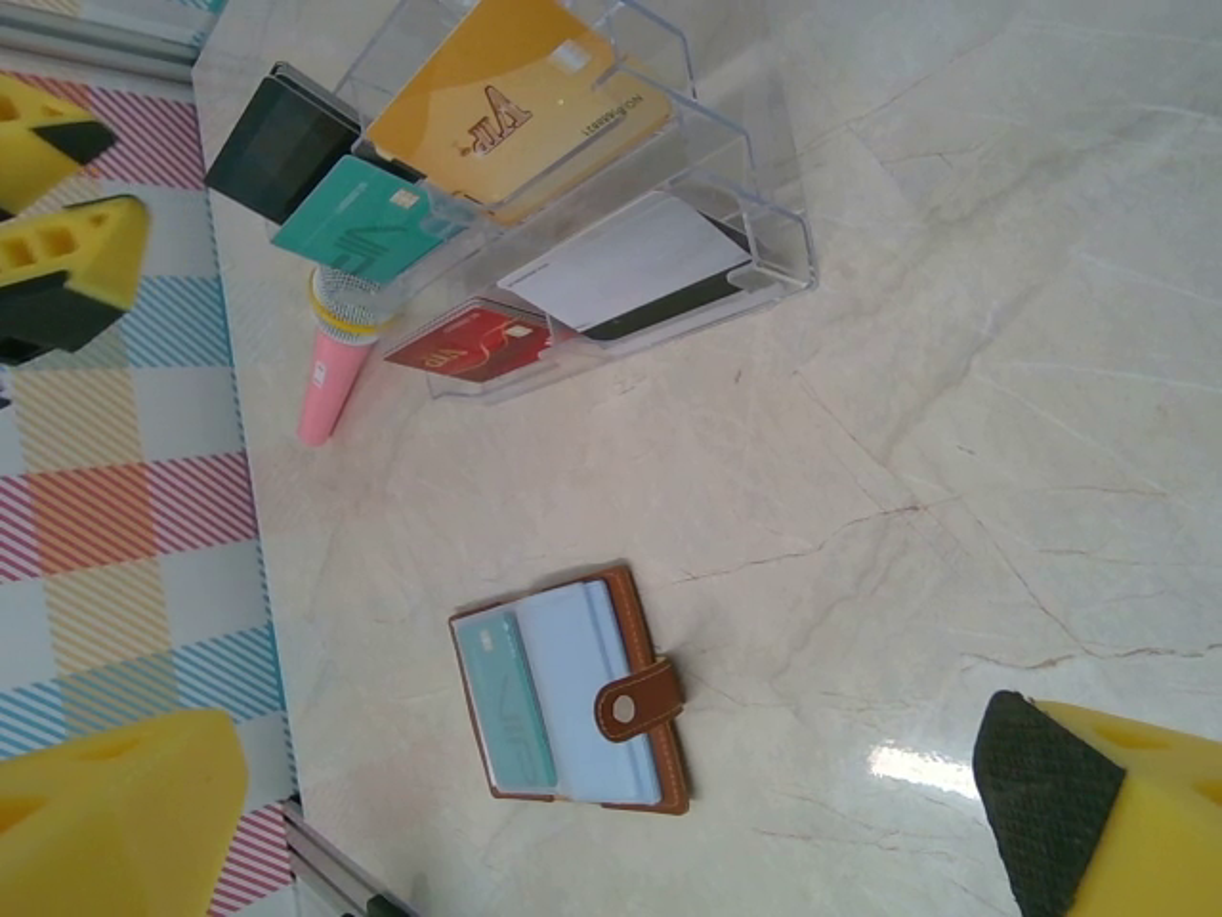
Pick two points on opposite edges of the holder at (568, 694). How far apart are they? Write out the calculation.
True size ≈ 10.1 cm
Opposite edges: (545, 588), (606, 807)
Size in the image = √((606 - 545)² + (807 - 588)²) = 227 px
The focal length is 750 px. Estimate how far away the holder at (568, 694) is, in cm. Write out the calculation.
Depth = focal length · true size / size in the image = 750 · 10.1 / 227 = 33.4 cm
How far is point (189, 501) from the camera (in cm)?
71.0
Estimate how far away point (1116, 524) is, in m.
0.185
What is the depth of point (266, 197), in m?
0.296
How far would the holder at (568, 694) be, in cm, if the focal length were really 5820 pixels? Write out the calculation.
Depth = focal length · true size / size in the image = 5820 · 10.1 / 227 = 259.0 cm
